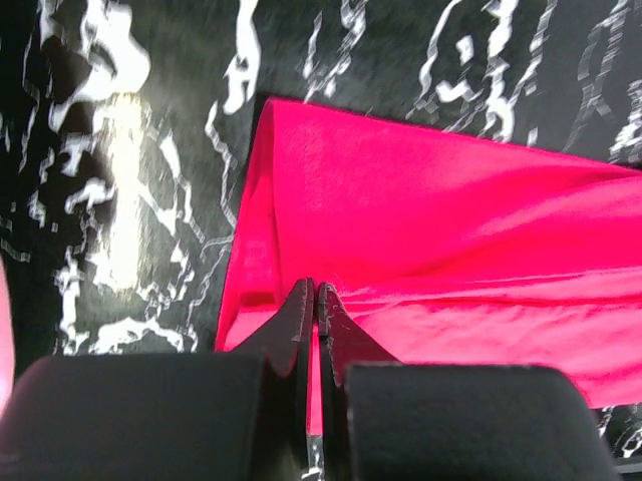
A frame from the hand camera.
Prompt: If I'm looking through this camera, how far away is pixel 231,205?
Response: 7.8 inches

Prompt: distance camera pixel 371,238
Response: 8.8 inches

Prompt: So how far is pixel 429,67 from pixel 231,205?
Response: 4.8 inches

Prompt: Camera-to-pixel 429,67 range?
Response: 7.7 inches

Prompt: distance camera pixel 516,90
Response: 8.4 inches

